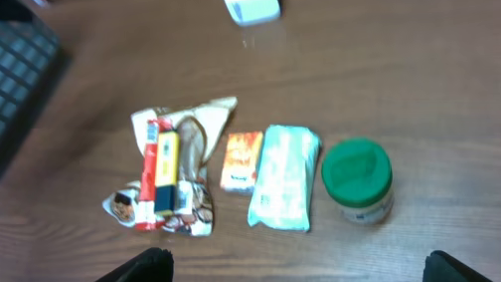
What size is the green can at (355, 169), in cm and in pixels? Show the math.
True size ≈ 8.7 cm
Edges: (350, 140), (366, 223)
Size in pixels = √((366 − 350)² + (223 − 140)²) = 85 px
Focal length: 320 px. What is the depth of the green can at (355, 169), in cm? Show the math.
Distance = focal length × true size ÷ size in pixels = 320 × 8.7 ÷ 85 = 32.8 cm
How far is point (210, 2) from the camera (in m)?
0.64
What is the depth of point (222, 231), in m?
0.40
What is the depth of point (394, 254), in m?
0.34
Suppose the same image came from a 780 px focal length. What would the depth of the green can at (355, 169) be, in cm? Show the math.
Distance = focal length × true size ÷ size in pixels = 780 × 8.7 ÷ 85 = 79.8 cm
